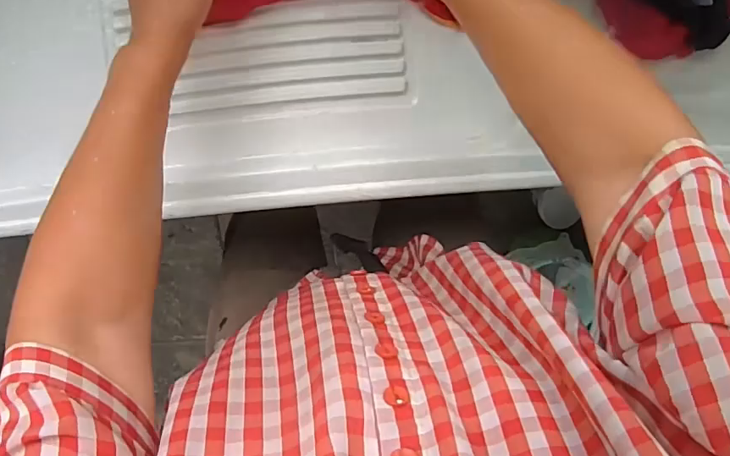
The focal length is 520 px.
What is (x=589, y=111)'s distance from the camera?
268 mm

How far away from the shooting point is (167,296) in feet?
4.534

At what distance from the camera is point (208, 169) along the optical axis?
439mm

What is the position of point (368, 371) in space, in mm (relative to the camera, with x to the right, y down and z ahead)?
(3, 71, 253)

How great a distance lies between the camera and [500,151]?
1.548ft

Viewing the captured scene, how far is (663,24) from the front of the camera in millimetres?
564

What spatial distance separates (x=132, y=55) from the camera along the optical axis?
1.023 ft

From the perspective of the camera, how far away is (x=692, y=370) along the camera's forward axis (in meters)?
0.169

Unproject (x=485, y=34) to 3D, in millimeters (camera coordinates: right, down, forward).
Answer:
(77, -118, 299)

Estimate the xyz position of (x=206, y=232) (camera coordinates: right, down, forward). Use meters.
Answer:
(-0.412, 0.012, 1.311)

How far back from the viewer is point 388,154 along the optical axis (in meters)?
0.457

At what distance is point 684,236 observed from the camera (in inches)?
7.89
